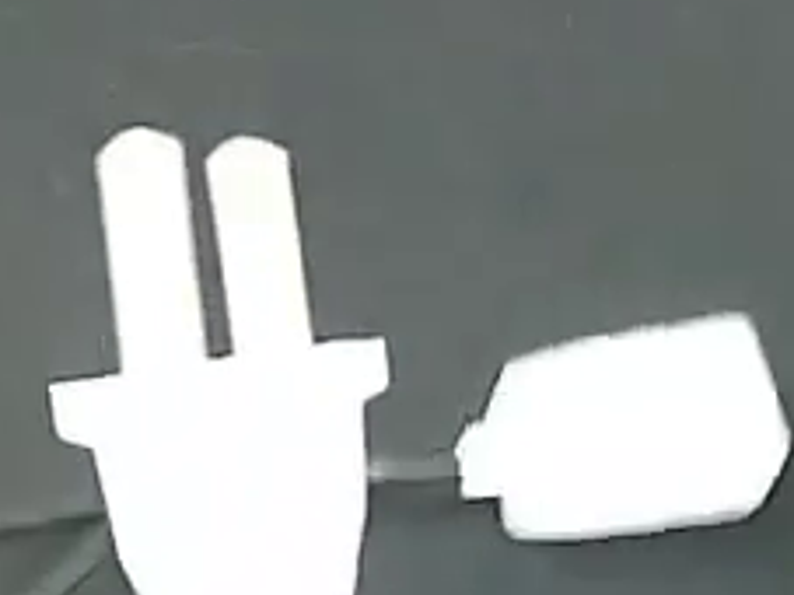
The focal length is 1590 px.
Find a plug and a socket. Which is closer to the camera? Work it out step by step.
Plug: at (218, 432), depth ≈ 11.0 cm
Socket: at (631, 432), depth ≈ 28.5 cm
Comparison: 11.0 < 28.5
Closer to the camera: plug
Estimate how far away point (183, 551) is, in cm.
11.3
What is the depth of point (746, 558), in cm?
28.9
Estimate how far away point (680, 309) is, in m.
0.310
